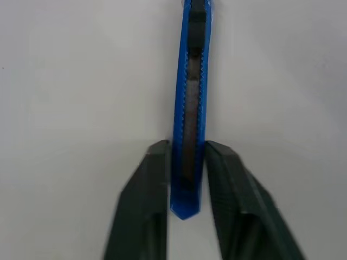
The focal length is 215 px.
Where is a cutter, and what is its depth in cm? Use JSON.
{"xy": [190, 103], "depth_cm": 9.8}
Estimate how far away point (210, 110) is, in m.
0.104
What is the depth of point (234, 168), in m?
0.071
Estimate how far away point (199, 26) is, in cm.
9.8
